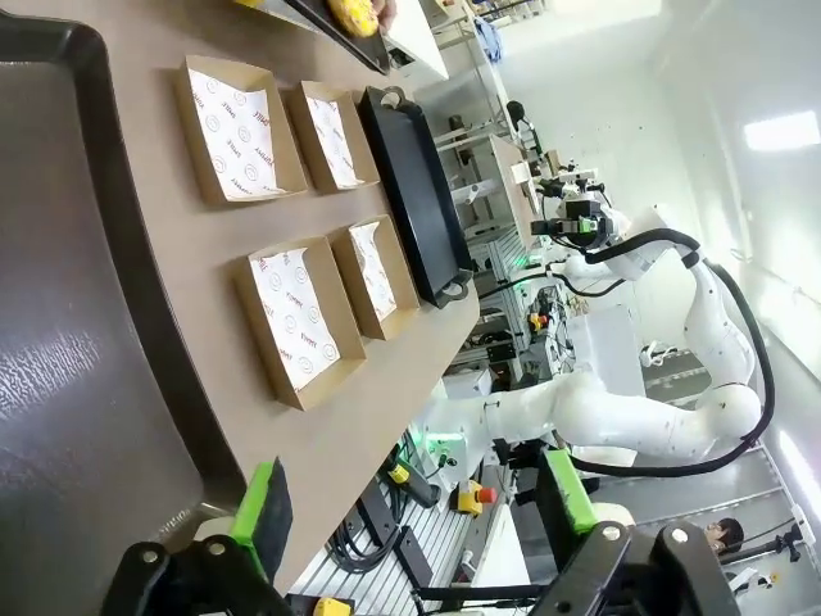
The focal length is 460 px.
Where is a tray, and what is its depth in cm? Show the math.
Pixel: (394, 122)
Edge pixels: (384, 90), (452, 299)
Span in pixels = √((452 - 384)² + (299 - 90)²) = 220 px
Actual span ≈ 41.6 cm
Distance from the camera = focal length · actual span / span in pixels = 460 · 41.6 / 220 = 87.0 cm
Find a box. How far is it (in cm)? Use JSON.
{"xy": [246, 77], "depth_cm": 43.1}
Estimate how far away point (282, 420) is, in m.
0.405
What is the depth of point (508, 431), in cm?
93.2
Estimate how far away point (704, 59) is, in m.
2.774
